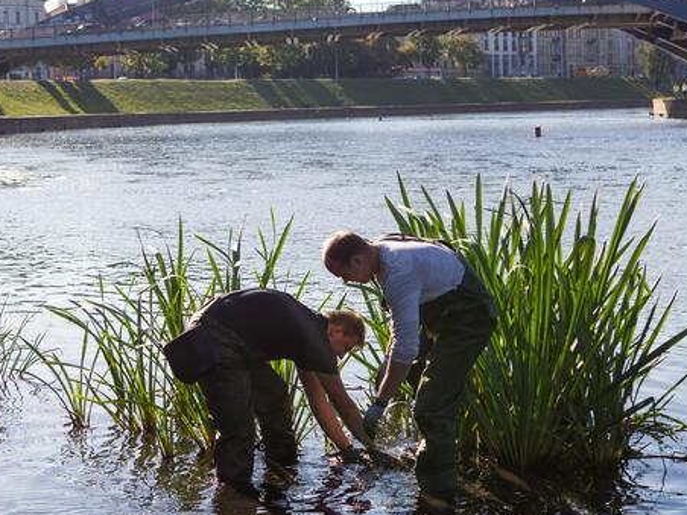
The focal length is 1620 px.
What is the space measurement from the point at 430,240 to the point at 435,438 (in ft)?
3.27

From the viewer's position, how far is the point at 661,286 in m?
19.4

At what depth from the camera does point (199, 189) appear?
138 ft

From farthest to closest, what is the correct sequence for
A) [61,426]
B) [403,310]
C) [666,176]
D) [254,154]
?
[254,154], [666,176], [61,426], [403,310]

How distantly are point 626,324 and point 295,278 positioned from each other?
11.9 meters

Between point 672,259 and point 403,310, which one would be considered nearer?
point 403,310

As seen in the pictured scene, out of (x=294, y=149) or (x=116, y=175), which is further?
(x=294, y=149)

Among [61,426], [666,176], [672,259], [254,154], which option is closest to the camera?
[61,426]

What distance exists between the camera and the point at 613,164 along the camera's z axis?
4994 cm

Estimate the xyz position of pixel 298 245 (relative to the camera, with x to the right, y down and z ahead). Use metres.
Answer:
(-0.72, -0.19, 25.91)

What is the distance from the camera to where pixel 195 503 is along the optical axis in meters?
8.88

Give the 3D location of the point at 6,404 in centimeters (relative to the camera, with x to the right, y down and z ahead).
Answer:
(-247, 108, 1193)

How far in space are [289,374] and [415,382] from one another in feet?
2.91

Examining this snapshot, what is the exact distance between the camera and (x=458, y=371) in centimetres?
801

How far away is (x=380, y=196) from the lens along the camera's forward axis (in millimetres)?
37424

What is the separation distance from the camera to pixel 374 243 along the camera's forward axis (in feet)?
25.4

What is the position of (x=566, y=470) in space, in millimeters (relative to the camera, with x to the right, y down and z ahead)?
(1248, 1193, 9111)

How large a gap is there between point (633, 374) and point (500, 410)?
74cm

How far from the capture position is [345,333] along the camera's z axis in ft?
27.0

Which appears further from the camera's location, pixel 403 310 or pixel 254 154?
pixel 254 154

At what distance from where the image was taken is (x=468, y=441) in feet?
30.1

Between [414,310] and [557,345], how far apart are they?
4.28 feet

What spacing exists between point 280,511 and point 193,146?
66015mm
